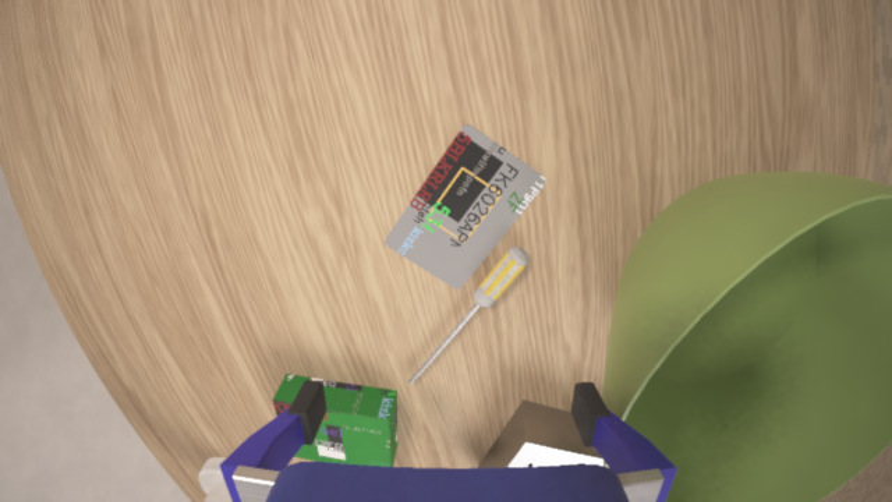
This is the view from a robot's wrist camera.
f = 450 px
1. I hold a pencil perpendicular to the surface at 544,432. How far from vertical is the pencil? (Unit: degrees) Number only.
90
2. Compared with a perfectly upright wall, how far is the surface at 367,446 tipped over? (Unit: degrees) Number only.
90
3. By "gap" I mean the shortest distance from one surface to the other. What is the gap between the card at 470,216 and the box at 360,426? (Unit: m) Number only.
0.10
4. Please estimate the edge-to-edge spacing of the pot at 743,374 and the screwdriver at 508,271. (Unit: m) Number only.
0.05
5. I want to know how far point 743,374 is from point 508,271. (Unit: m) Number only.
0.20
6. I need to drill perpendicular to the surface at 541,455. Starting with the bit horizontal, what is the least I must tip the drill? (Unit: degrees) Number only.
90
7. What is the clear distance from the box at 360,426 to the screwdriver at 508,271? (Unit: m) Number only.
0.02
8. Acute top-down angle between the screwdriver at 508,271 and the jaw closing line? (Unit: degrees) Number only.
57
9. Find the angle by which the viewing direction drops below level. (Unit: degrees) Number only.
64
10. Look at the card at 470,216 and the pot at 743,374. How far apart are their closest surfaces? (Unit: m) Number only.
0.06
